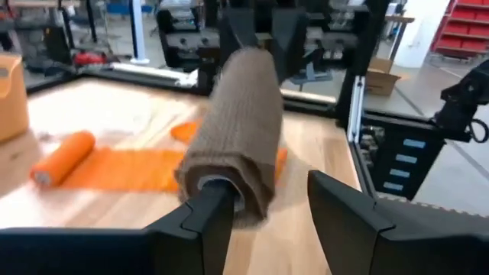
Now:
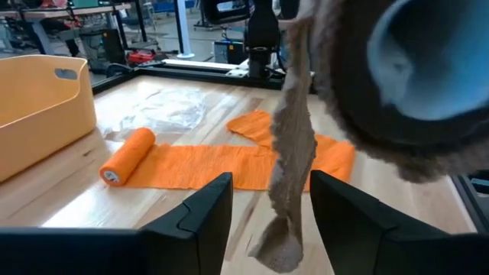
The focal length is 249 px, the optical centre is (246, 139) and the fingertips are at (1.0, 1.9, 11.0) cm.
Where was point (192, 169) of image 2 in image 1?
[133, 172]
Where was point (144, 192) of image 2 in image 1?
[80, 193]
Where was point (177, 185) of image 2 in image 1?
[115, 186]
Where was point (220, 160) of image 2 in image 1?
[161, 164]
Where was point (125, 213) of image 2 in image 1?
[57, 213]
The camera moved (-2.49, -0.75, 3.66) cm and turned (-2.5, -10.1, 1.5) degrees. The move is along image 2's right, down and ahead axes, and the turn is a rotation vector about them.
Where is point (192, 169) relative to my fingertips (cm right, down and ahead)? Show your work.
Same point in image 1: (133, 172)
Lens distortion: small
With the camera's turn undone = (133, 172) rotated by (2.5, 10.1, -1.5) degrees = (184, 162)
Disparity in x = 184 - 192 = -8 px, too small to triangulate
Estimated depth ≈ 35.6 cm
Right of the camera ≈ -7.6 cm
Down from the camera ≈ 4.4 cm
From the fingertips = (right, down, depth) - fingertips = (-7.6, 4.4, 35.6) - (1.0, 1.9, 11.0) = (-8.6, 2.5, 24.6) cm
Is that point where the fingertips would close? no
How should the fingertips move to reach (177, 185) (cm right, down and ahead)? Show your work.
Same point in image 1: (115, 186)
Lens distortion: small, but the parallax is too slight for a reliable depth
Estimated depth ≈ 33.0 cm
Right of the camera = (x - centre x) × depth / focal length = (177 - 246) × 33.0 / 249 = -9.1 cm
Down from the camera = (y - centre y) × depth / focal length = (185 - 139) × 33.0 / 249 = 6.1 cm
From the fingertips = (right, down, depth) - fingertips = (-9.1, 6.1, 33.0) - (1.0, 1.9, 11.0) = (-10.1, 4.2, 22.0) cm
Is that point where the fingertips would close? no
